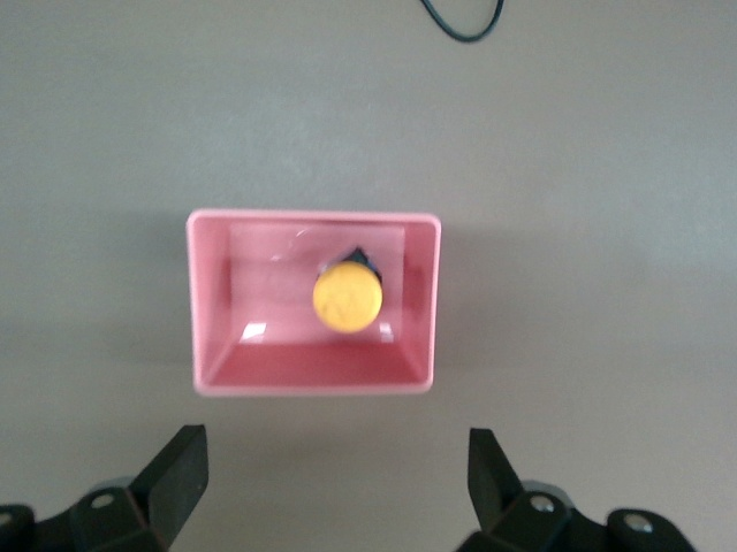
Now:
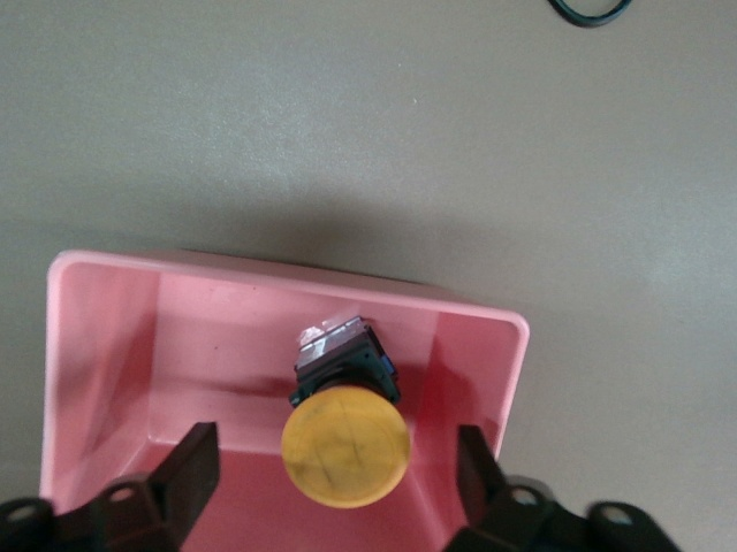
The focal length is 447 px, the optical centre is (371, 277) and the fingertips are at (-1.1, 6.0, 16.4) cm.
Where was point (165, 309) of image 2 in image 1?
[234, 256]
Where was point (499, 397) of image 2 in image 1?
[431, 269]
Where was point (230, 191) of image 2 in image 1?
[265, 178]
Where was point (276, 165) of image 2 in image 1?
[290, 158]
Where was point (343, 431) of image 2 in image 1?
[344, 284]
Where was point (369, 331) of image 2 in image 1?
[359, 251]
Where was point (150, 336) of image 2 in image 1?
[228, 274]
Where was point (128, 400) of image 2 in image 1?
[222, 308]
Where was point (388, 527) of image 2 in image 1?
[384, 360]
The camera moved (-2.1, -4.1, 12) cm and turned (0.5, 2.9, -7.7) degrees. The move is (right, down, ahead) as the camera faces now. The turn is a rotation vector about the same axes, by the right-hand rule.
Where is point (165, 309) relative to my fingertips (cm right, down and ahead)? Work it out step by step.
Match in image 1: (234, 256)
Lens distortion: small
With the camera's turn undone = (234, 256) rotated by (-0.5, -2.9, 7.7) degrees = (213, 240)
Shift in y = 240 - 309 = -69 px
Pixels from centre = 240 - 277 = -37 px
Depth = (focal length * move down - pixels from centre * move ahead) / shift = (447 * (-4.1) - (-37) * 12) / (-69) = (-1832.7 - (-444)) / (-69) = -1388.7 / (-69) = 20.1 cm
Right of the camera = (x - centre x) * depth / focal length = (165 - 371) * 20.1 / 447 = -9.3 cm
Down from the camera = (y - centre y) * depth / focal length = (309 - 277) * 20.1 / 447 = 1.4 cm
From the fingertips = (right, down, depth) - fingertips = (-9.3, 1.4, 20.1) - (-1.1, 6.0, 16.4) = (-8.2, -4.6, 3.7) cm
Between the fingers? no
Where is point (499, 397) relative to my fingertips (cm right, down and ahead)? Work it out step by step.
Match in image 1: (431, 269)
Lens distortion: small
With the camera's turn undone = (431, 269) rotated by (-0.5, -2.9, 7.7) degrees = (408, 279)
Shift in y = 279 - 397 = -118 px
Pixels from centre = 279 - 277 = 2 px
Depth = (focal length * move down - pixels from centre * move ahead) / shift = (447 * (-4.1) - 2 * 12) / (-118) = (-1832.7 - 24) / (-118) = -1856.7 / (-118) = 15.7 cm
Right of the camera = (x - centre x) * depth / focal length = (499 - 371) * 15.7 / 447 = 4.5 cm
Down from the camera = (y - centre y) * depth / focal length = (397 - 277) * 15.7 / 447 = 4.2 cm
From the fingertips = (right, down, depth) - fingertips = (4.5, 4.2, 15.7) - (-1.1, 6.0, 16.4) = (5.6, -1.8, -0.7) cm
Between the fingers? no
